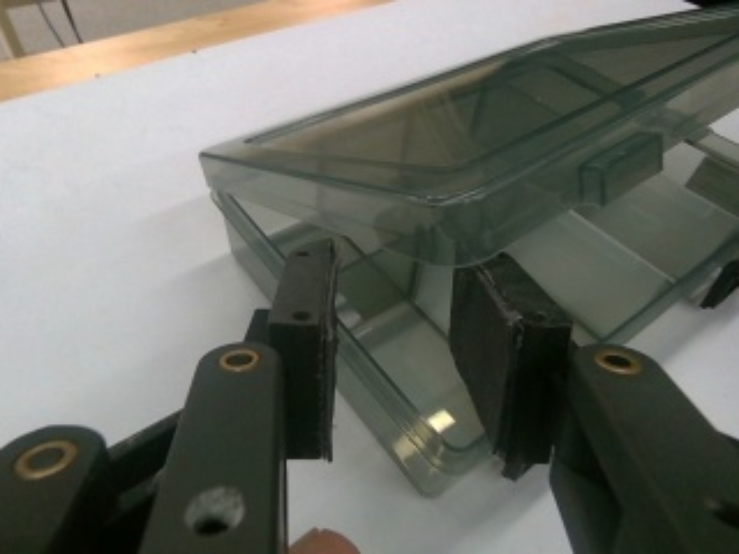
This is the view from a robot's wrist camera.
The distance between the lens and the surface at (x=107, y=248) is 210 mm.
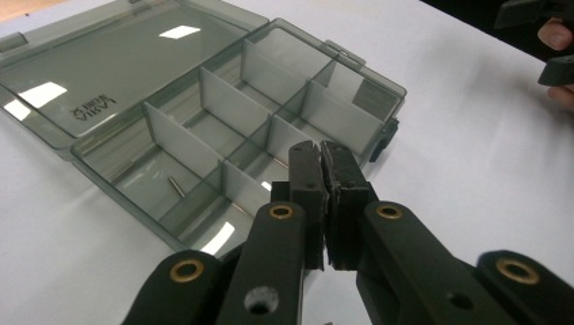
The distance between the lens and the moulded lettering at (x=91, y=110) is 201 mm.
